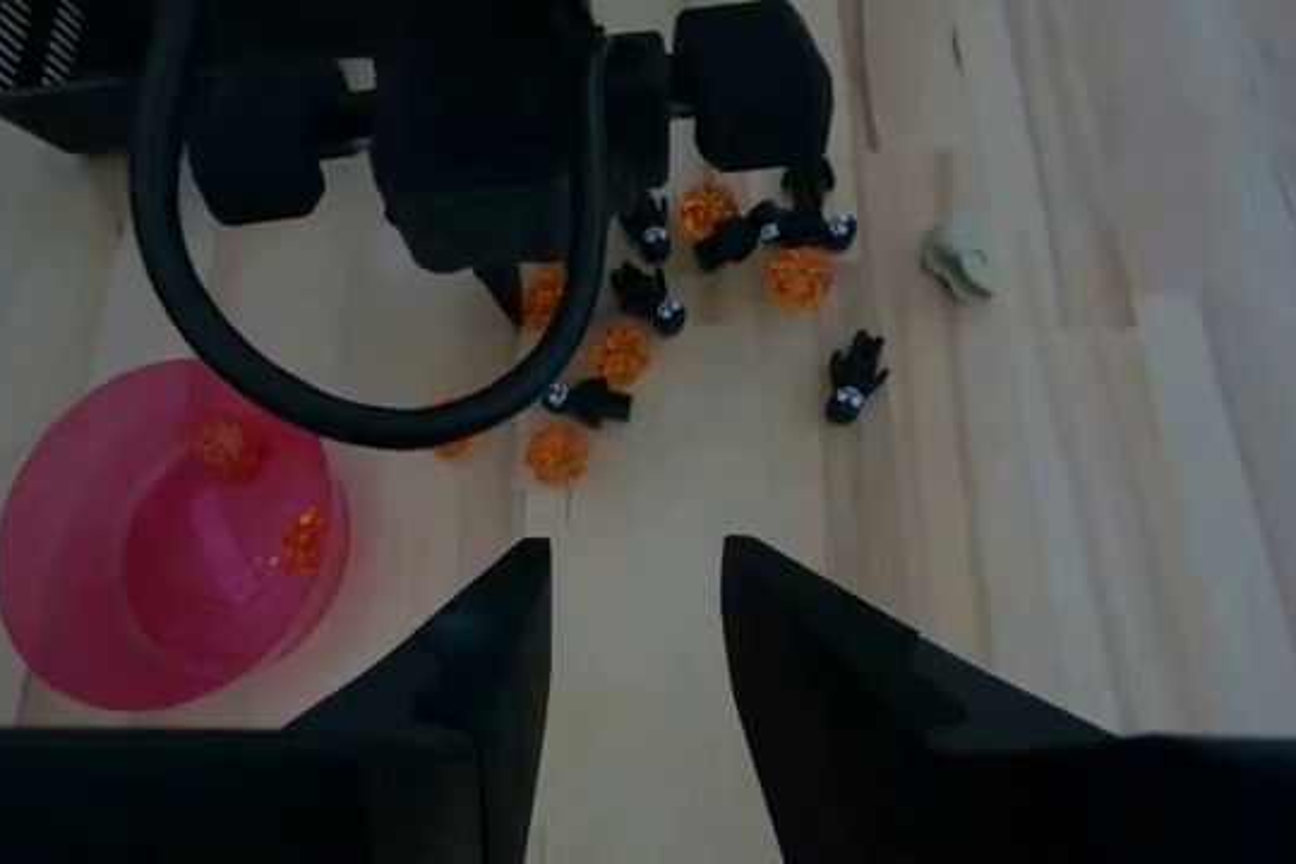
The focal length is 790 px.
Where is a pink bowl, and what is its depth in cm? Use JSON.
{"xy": [169, 579], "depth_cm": 29.8}
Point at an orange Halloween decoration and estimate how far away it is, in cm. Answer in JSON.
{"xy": [558, 445], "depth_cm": 29.6}
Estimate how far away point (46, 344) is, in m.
0.34
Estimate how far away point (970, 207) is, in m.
0.31
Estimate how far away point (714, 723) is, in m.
0.26
